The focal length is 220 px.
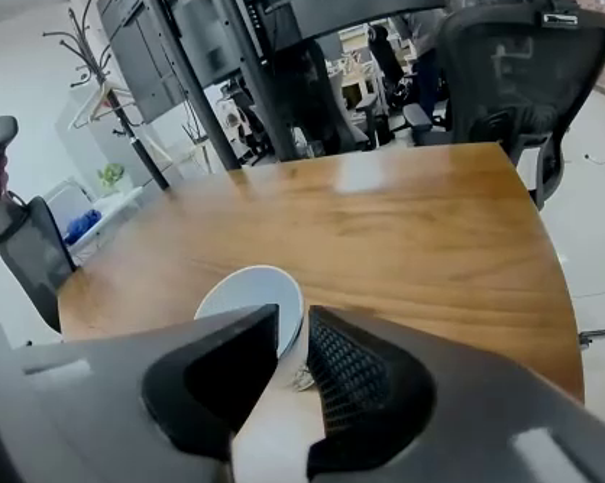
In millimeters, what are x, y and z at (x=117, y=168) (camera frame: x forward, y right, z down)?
(866, -947, -341)

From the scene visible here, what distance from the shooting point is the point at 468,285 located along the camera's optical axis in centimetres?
16.4

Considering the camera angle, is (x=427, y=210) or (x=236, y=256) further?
(x=236, y=256)

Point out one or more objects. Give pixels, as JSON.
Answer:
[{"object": "black office chair", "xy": [508, 29]}]

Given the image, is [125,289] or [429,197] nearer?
[429,197]

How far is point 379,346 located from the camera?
0.07 m

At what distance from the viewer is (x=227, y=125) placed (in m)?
1.69

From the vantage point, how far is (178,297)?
0.28 meters

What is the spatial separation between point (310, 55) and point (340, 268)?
912mm

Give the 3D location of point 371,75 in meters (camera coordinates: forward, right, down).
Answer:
(1.765, 0.718, -1.649)

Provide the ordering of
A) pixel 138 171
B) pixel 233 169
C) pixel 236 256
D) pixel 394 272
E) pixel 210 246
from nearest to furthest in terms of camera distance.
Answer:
pixel 394 272 < pixel 236 256 < pixel 210 246 < pixel 233 169 < pixel 138 171

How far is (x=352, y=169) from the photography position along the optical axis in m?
0.36

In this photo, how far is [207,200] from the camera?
1.645 feet

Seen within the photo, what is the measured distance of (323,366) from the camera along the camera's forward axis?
9.7cm

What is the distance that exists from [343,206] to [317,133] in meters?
0.83

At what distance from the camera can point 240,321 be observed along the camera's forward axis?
0.09m

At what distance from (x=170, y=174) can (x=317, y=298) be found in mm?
1853

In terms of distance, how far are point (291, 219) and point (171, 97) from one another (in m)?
0.70
